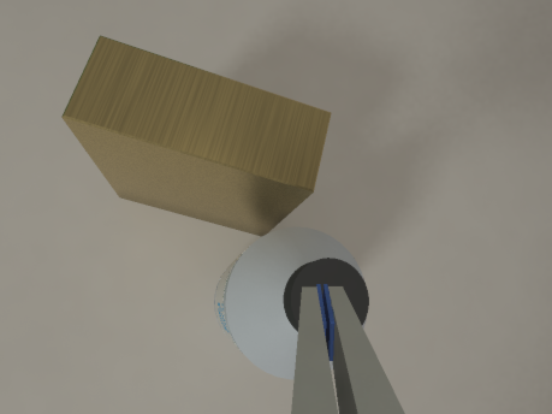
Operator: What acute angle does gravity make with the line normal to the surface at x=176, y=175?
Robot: 90 degrees.
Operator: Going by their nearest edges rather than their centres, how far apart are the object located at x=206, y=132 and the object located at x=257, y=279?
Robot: 1.0 centimeters.
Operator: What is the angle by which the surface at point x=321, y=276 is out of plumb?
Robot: 90 degrees.
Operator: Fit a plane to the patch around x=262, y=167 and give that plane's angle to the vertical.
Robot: 89 degrees.
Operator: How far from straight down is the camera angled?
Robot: 17 degrees.
